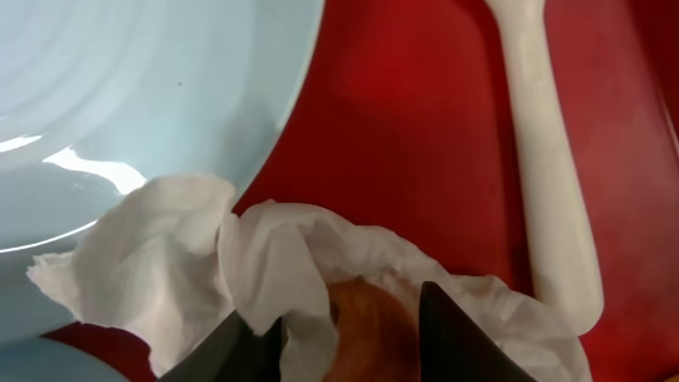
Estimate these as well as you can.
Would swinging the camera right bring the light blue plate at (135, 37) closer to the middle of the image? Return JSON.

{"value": "no"}

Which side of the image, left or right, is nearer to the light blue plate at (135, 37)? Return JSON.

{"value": "left"}

